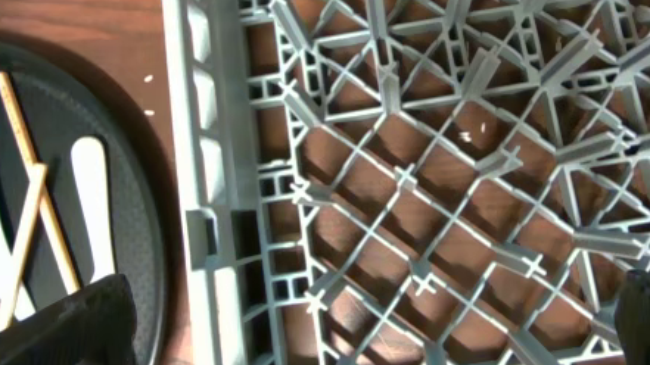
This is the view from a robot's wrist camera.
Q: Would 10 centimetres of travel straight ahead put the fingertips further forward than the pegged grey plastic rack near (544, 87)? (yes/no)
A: no
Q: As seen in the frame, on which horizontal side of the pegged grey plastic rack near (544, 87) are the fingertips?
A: left
